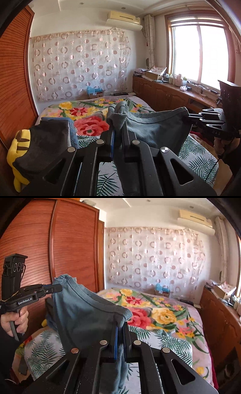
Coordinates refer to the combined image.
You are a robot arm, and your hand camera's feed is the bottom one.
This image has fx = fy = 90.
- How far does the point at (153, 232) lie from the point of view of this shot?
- Around 148.2 centimetres.
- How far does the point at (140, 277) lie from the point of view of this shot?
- Around 203.8 centimetres.
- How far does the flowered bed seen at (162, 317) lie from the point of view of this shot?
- Around 90.6 centimetres.
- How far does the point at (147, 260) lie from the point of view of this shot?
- Around 180.9 centimetres.
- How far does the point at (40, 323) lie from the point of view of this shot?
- Around 71.5 centimetres.
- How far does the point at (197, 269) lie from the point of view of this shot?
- Around 134.0 centimetres.
